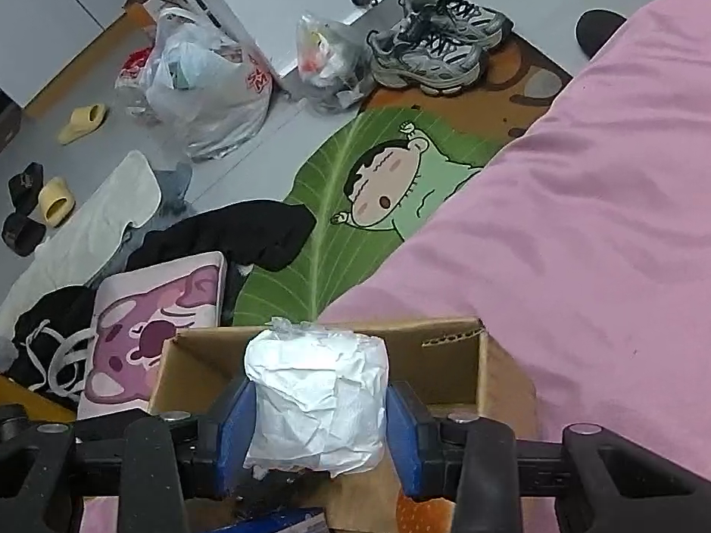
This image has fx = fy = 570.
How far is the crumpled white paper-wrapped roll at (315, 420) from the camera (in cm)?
13.9
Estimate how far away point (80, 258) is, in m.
1.317
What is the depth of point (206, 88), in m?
1.112
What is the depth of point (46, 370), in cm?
99.1
